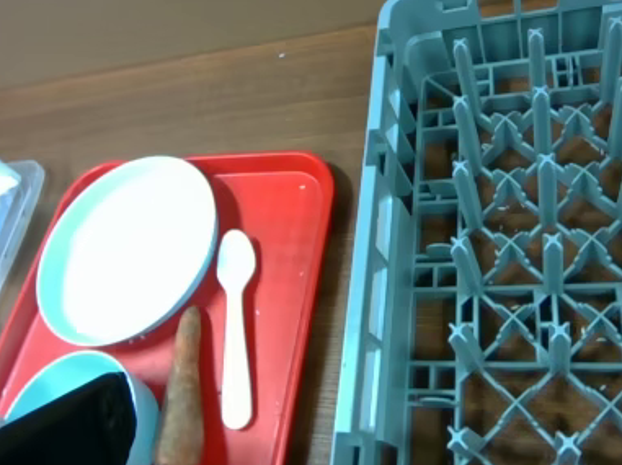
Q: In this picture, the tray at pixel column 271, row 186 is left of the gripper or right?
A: Looks like left.
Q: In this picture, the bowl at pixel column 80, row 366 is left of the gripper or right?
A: Looks like left.
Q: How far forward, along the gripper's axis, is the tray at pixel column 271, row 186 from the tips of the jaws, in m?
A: 0.373 metres ahead.
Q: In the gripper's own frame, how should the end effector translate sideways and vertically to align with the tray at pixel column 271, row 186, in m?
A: It's 0.105 metres left and 0.112 metres down.
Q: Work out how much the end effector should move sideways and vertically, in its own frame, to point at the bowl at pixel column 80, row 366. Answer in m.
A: Move 0.233 metres left and 0.204 metres down.
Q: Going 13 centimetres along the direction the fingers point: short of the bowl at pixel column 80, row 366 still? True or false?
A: True
